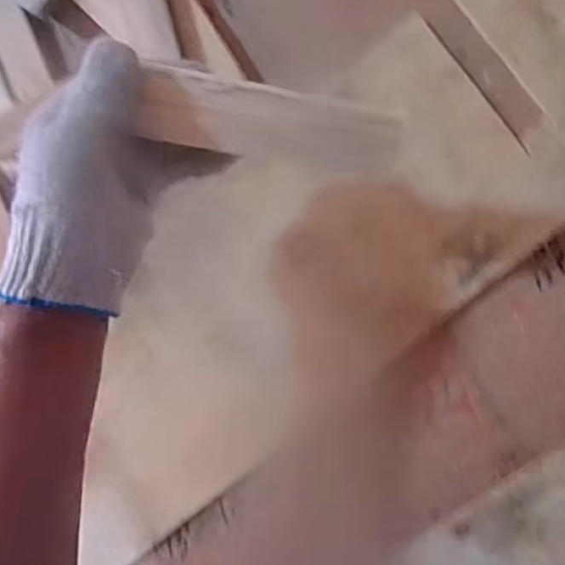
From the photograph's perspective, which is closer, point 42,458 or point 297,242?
point 42,458

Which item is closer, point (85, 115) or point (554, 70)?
point (85, 115)

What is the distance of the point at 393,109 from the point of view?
0.406 m

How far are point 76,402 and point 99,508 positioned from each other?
19.7 centimetres

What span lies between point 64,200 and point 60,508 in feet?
0.563

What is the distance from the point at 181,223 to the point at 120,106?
0.171m

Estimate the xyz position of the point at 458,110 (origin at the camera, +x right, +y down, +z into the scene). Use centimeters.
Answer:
(13.0, -12.8, 39.5)

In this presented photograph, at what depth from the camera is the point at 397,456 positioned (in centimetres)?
44.0

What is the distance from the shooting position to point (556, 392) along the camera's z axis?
409 mm

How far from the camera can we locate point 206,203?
46.6 cm

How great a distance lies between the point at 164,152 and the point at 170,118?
3.7 centimetres

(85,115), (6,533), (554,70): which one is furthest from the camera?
(554,70)

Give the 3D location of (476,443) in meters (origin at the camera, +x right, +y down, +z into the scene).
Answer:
(0.146, 0.119, 0.421)

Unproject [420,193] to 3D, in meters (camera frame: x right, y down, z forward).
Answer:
(0.105, -0.068, 0.415)

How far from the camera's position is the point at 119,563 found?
0.524 m

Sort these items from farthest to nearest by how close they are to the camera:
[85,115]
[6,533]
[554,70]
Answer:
[554,70] > [6,533] > [85,115]

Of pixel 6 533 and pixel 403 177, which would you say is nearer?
pixel 6 533

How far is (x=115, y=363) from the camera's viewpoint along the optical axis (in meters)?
0.497

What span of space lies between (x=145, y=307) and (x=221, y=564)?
219 millimetres

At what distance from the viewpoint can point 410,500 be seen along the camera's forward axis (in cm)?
43.6

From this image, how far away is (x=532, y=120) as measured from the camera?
0.392m

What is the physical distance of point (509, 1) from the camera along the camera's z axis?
0.390m

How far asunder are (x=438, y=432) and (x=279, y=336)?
5.57 inches
